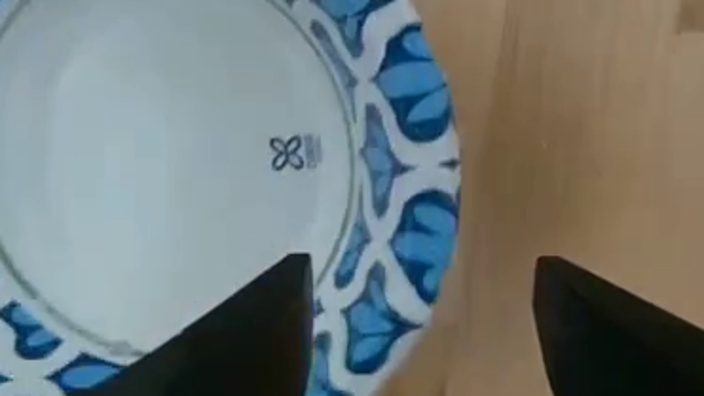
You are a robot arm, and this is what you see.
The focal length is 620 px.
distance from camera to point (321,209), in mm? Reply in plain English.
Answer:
That's 189 millimeters.
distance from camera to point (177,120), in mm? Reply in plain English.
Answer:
That's 193 millimeters.
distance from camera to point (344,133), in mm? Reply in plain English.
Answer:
That's 181 millimeters.
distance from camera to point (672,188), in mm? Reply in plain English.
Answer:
That's 172 millimeters.
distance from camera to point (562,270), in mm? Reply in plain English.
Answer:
That's 105 millimeters.
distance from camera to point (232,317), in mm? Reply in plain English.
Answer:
That's 80 millimeters.
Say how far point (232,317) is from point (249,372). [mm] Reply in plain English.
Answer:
They're about 11 millimeters apart.
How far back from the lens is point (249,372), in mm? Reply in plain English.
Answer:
70 millimeters.
